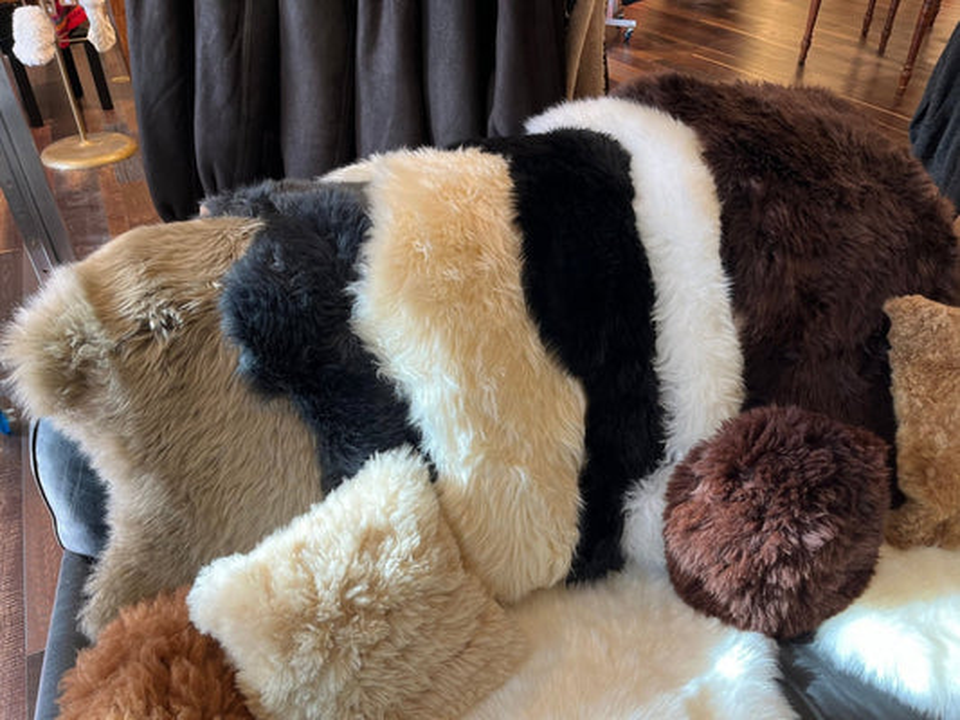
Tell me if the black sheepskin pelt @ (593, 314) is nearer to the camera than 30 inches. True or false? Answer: False.
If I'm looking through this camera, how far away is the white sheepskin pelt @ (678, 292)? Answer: Somewhere near 151.3 centimeters.
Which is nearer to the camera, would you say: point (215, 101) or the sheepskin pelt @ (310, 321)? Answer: the sheepskin pelt @ (310, 321)
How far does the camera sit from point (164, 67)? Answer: About 200.2 centimeters from the camera.
